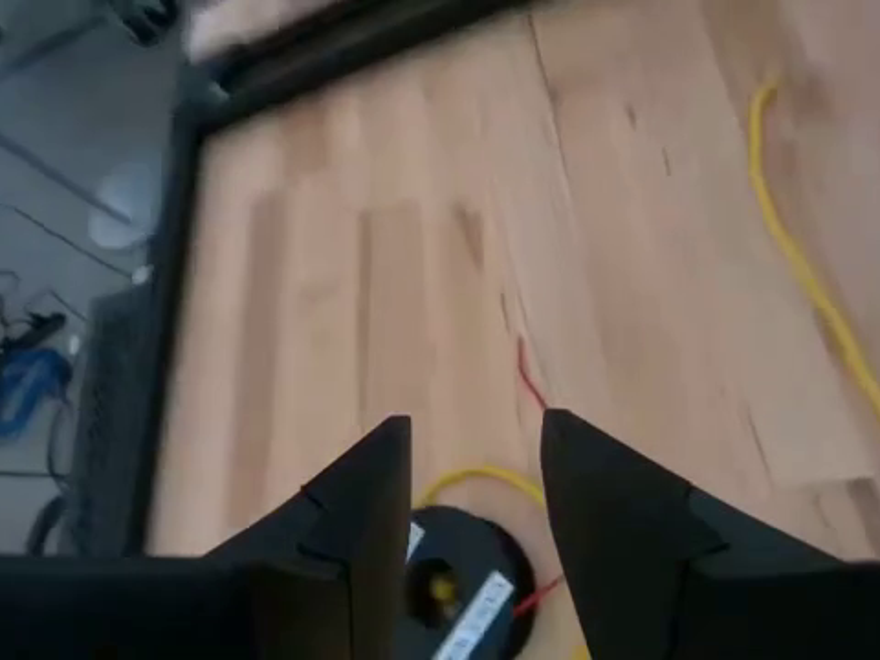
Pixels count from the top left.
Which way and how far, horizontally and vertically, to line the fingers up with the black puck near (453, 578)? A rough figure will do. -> Approximately 0 centimeters left and 11 centimeters down.
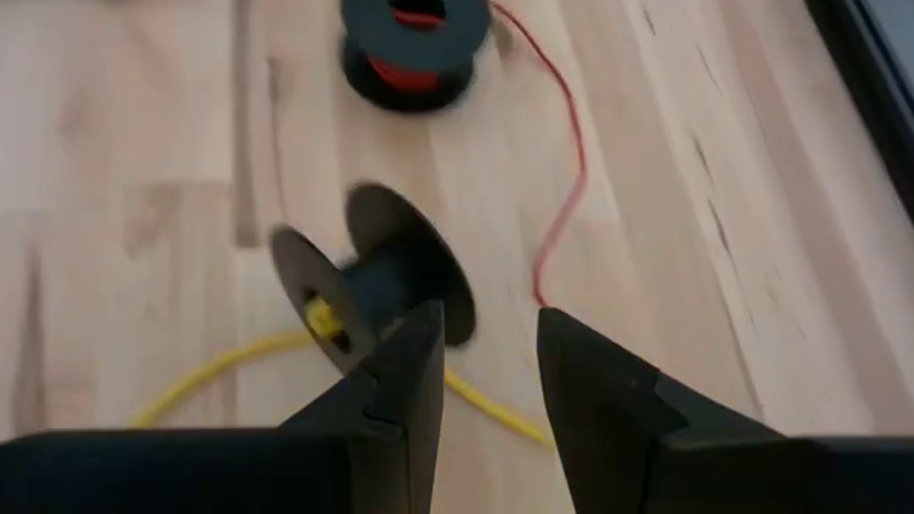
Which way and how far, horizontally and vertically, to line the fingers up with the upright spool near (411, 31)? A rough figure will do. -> Approximately 3 centimeters left and 6 centimeters up.
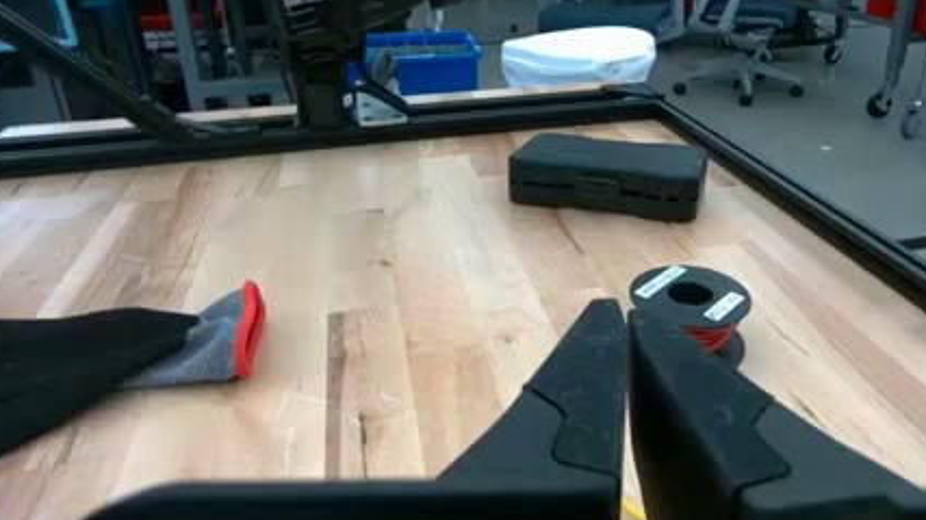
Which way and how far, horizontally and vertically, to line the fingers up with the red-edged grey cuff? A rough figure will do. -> Approximately 20 centimeters left and 15 centimeters down.
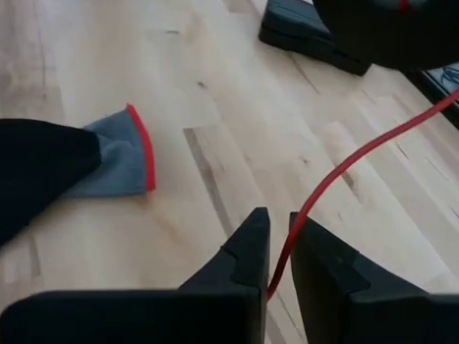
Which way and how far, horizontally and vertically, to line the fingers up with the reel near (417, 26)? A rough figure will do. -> Approximately 4 centimeters right and 6 centimeters up.
